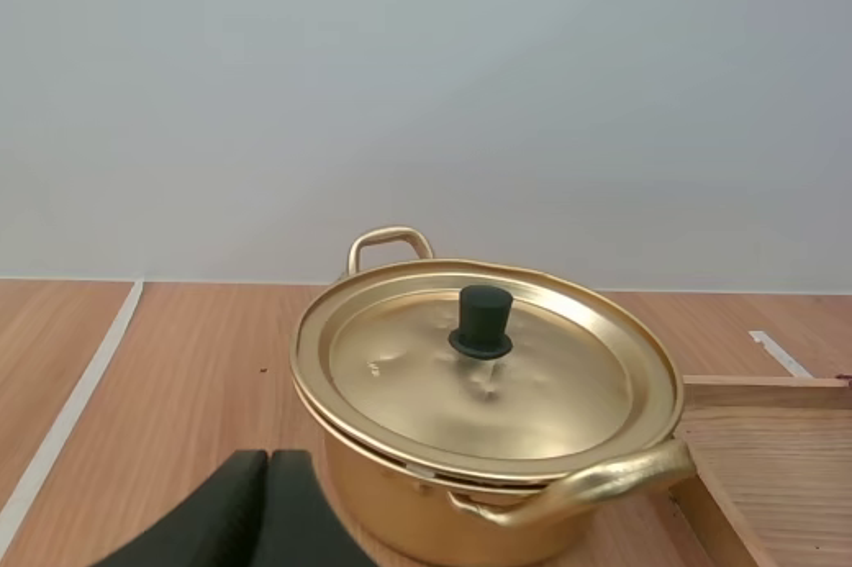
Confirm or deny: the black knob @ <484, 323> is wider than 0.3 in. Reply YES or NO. YES.
